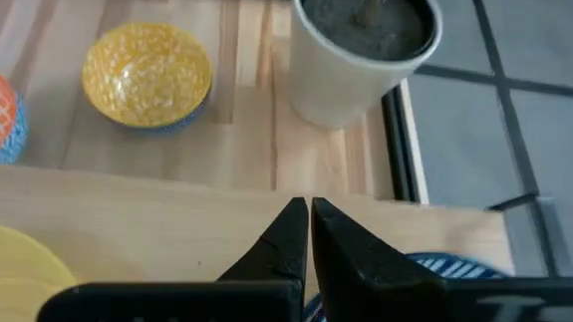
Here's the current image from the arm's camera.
> Is pixel <390, 0> more remote from the camera than pixel <97, 38>?
No.
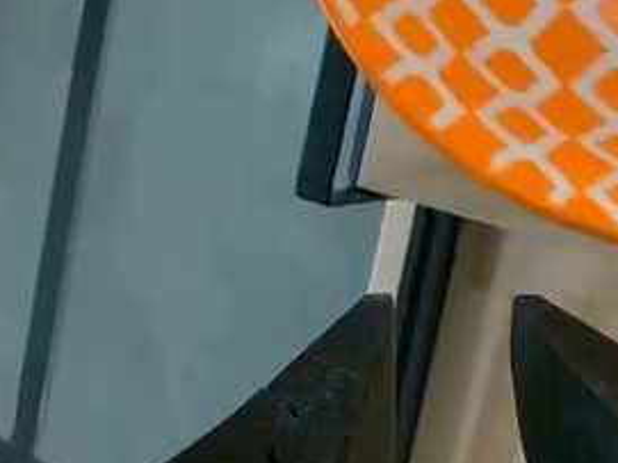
> Is pixel <1, 420> more remote from the camera than pixel <277, 126>?
Yes.
